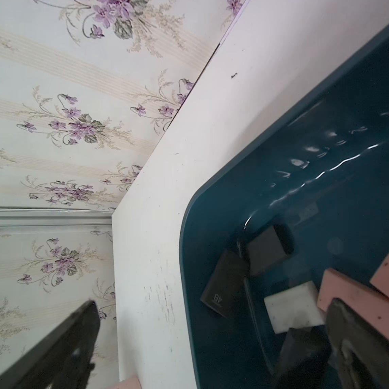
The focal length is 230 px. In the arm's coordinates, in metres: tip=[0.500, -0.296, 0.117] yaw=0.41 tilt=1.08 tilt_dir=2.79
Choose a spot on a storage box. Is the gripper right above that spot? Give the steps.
Storage box: at (350, 122)
Going straight down, the gripper lands at: (327, 281)
Offset right in the picture: about 0.030 m
Offset up in the picture: about 0.088 m
Picture right, in the arm's axes = (cos(yaw), sin(yaw)) = (cos(0.41), sin(0.41)) = (0.917, 0.399)
Picture up, in the arm's axes = (-sin(yaw), cos(yaw)) = (-0.399, 0.917)
Move = offset right * picture right + offset up * picture up = 0.030 * (0.917, 0.399) + 0.088 * (-0.399, 0.917) = (-0.008, 0.093) m
Goal = tip + move = (0.500, -0.296) + (-0.008, 0.093) = (0.492, -0.203) m
Length of the move = sqrt((-0.008)^2 + 0.093^2) = 0.093 m
Lined up (within 0.02 m)? 0.093 >= 0.02, so no
